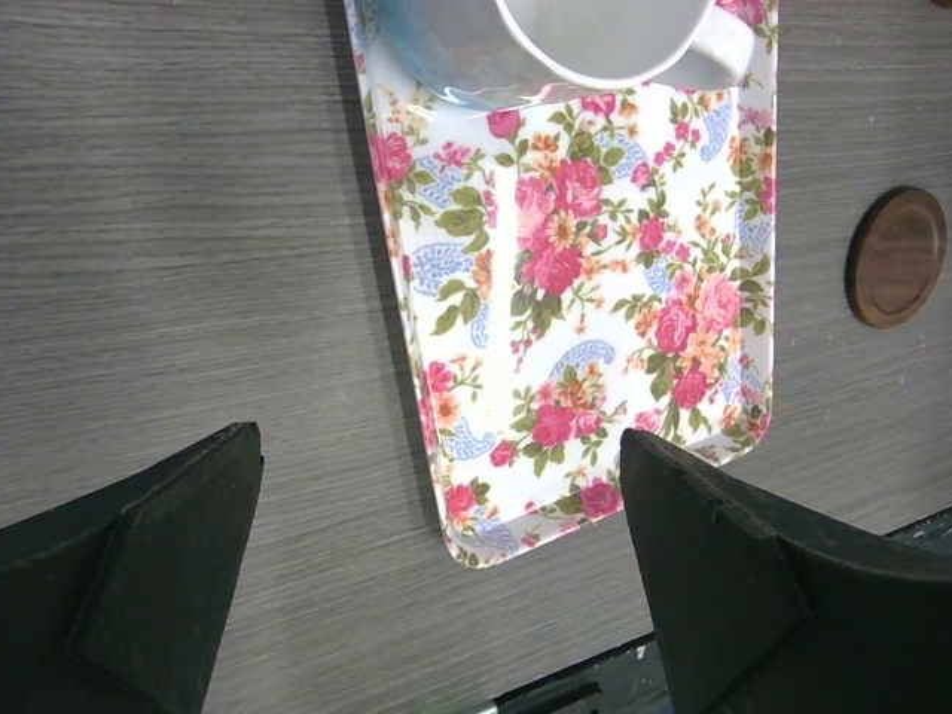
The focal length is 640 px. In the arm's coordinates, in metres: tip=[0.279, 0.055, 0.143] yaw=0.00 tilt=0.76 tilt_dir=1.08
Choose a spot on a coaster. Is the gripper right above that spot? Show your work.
Coaster: at (897, 241)
Going straight down, the gripper lands at: (313, 339)
Error right in the picture ≈ 0.373 m
Error up in the picture ≈ 0.037 m
Picture right, in the arm's axes = (cos(yaw), sin(yaw)) = (cos(0.00), sin(0.00)) = (1.000, 0.000)
Picture up, in the arm's axes = (-sin(yaw), cos(yaw)) = (0.000, 1.000)
Move = error right * picture right + error up * picture up = 0.373 * (1.000, 0.000) + 0.037 * (0.000, 1.000) = (0.373, 0.037) m
New position = tip + move = (0.279, 0.055) + (0.373, 0.037) = (0.652, 0.092) m
Distance to move = sqrt(0.373^2 + 0.037^2) = 0.375 m
Lined up (within 0.02 m)? 0.375 >= 0.02, so no
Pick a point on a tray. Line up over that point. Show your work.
Tray: at (577, 214)
Going straight down, the gripper lands at: (313, 339)
Error right in the picture ≈ 0.126 m
Error up in the picture ≈ 0.051 m
Picture right, in the arm's axes = (cos(yaw), sin(yaw)) = (cos(0.00), sin(0.00)) = (1.000, 0.000)
Picture up, in the arm's axes = (-sin(yaw), cos(yaw)) = (0.000, 1.000)
Move = error right * picture right + error up * picture up = 0.126 * (1.000, 0.000) + 0.051 * (0.000, 1.000) = (0.126, 0.051) m
New position = tip + move = (0.279, 0.055) + (0.126, 0.051) = (0.405, 0.106) m
Distance to move = sqrt(0.126^2 + 0.051^2) = 0.136 m
Lined up before moving (within 0.02 m)? 0.136 >= 0.02, so no
